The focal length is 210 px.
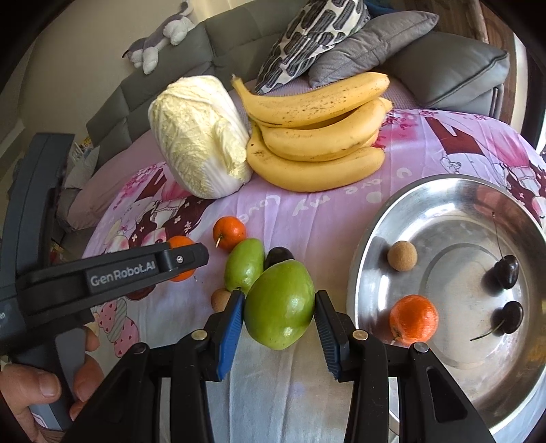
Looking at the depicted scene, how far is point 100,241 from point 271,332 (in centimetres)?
49.2

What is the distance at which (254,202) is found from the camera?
0.254 m

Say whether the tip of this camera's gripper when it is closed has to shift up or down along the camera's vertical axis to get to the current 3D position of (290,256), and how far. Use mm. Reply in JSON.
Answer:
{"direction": "up", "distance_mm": 22}

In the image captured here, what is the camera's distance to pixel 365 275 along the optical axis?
0.470 ft

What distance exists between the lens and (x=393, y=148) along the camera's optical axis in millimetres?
236

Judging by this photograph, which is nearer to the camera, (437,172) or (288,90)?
(437,172)

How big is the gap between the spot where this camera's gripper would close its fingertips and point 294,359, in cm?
6.3

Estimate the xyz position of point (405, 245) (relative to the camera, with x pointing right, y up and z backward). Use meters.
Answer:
(0.104, -0.004, -0.147)

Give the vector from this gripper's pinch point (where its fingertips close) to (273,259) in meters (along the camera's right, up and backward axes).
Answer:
(-0.004, 0.019, -0.060)

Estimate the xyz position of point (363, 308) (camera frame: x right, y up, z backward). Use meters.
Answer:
(0.061, -0.048, -0.134)

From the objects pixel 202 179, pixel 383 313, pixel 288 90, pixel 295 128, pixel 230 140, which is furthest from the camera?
pixel 288 90

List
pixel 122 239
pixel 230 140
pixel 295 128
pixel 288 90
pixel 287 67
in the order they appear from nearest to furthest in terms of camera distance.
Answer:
pixel 230 140 < pixel 295 128 < pixel 122 239 < pixel 287 67 < pixel 288 90

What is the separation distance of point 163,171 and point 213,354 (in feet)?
1.621

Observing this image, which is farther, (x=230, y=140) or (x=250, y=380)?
(x=230, y=140)

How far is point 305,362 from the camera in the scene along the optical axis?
14.4cm

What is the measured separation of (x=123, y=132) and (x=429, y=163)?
171.6 cm

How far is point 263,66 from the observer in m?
0.440

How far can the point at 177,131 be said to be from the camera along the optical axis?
0.175m

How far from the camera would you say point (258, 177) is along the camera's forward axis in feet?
0.927

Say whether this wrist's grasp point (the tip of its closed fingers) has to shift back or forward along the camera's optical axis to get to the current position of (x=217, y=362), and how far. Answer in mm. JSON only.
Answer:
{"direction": "back", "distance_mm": 63}

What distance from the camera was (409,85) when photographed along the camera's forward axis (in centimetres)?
30.3

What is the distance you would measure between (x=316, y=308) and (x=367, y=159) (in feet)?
0.623

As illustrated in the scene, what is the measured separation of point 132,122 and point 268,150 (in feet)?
4.876

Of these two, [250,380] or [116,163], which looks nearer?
[250,380]

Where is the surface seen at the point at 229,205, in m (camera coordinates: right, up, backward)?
(-0.063, 0.046, -0.271)

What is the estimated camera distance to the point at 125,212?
386 millimetres

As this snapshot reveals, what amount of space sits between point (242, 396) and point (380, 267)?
0.159 metres
